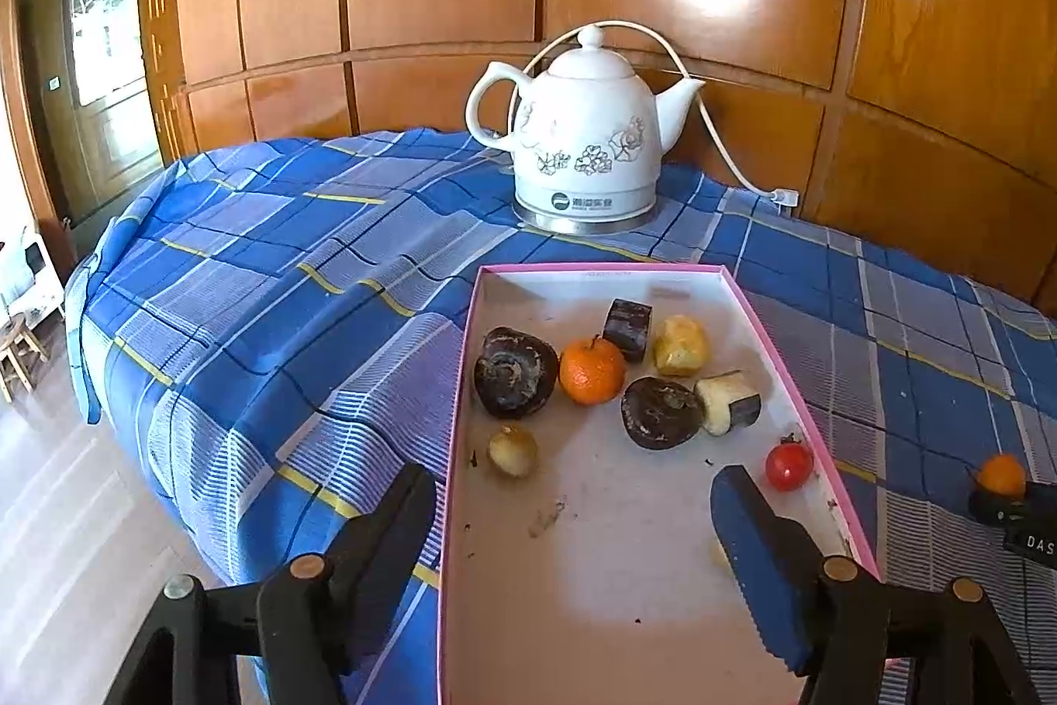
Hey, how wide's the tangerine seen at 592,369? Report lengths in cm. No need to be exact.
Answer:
4 cm
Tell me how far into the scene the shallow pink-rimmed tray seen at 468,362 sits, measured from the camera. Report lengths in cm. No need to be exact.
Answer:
27 cm
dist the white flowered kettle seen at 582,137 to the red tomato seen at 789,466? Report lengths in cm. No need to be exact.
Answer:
32 cm
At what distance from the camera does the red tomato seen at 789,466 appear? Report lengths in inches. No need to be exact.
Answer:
9 in
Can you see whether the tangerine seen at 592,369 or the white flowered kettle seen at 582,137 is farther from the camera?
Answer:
The white flowered kettle
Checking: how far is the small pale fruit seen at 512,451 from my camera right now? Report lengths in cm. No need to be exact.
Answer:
23 cm
